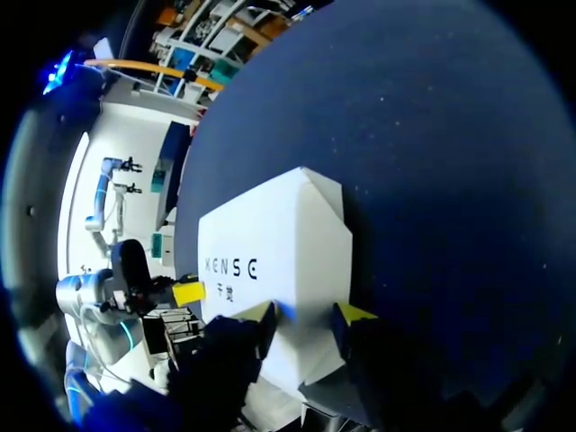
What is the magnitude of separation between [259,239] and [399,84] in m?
0.169

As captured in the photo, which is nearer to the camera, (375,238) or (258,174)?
(375,238)

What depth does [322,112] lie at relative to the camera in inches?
6.29

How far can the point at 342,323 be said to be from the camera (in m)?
0.086

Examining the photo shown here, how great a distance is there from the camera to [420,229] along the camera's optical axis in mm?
98

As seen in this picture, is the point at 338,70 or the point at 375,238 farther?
the point at 338,70

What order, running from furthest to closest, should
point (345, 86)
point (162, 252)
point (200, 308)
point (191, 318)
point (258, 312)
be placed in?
1. point (162, 252)
2. point (191, 318)
3. point (200, 308)
4. point (345, 86)
5. point (258, 312)

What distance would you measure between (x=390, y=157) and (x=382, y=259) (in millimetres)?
71

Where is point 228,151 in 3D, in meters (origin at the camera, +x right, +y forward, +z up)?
(-0.134, 0.307, 0.145)

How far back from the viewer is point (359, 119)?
132mm

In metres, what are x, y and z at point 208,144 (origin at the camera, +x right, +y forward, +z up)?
(-0.248, 0.424, 0.231)

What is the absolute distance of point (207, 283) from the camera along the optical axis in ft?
0.651

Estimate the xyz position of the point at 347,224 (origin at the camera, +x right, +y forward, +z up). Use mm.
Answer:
(34, 134, 4)

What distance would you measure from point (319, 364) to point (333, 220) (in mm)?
96

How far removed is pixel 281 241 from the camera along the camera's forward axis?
10.9 cm

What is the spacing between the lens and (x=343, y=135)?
142 millimetres

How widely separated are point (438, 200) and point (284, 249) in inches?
3.85

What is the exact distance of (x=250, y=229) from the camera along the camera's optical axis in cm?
13.3

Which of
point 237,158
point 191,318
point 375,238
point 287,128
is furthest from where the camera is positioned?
point 191,318

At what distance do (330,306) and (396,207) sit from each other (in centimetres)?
7.4

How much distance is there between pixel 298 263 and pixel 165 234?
2.906 metres

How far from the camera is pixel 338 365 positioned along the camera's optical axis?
11.0 cm

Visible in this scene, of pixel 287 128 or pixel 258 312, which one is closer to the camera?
pixel 258 312
